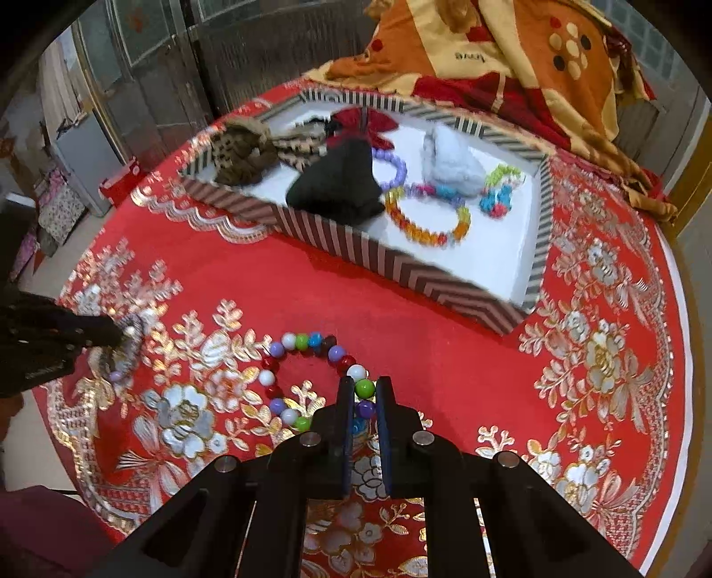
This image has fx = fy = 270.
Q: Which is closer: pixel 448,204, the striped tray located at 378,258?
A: the striped tray located at 378,258
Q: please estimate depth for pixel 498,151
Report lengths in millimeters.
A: 247 millimeters
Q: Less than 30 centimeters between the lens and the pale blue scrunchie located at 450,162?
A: yes
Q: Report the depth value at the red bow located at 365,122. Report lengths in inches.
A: 10.0 inches
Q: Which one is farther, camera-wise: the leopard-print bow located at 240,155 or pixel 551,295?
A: the leopard-print bow located at 240,155
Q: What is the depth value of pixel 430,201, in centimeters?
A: 21.7 centimeters
